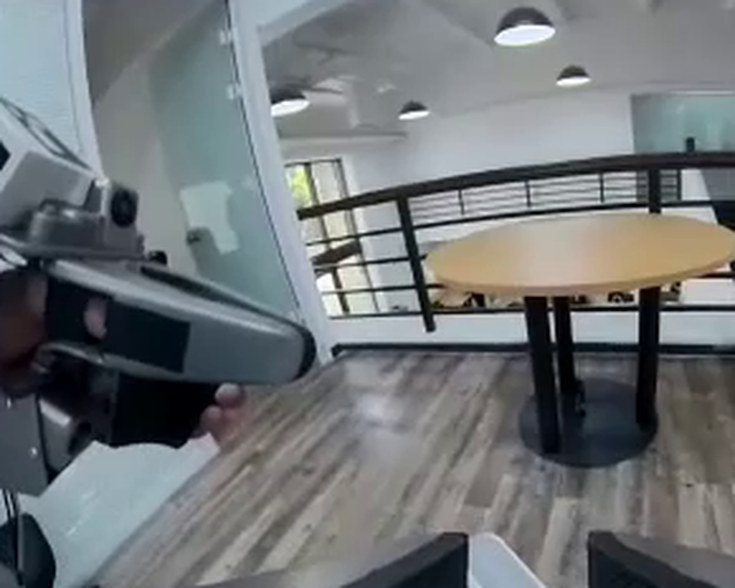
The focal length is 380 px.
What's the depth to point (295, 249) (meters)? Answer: 2.51 m
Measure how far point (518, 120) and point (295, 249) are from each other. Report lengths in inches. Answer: 219 in
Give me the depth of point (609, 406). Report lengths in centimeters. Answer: 127 cm
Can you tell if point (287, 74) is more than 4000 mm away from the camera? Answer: Yep
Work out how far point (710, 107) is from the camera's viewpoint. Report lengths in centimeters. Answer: 472 cm
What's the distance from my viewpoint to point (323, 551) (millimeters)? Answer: 1167 mm
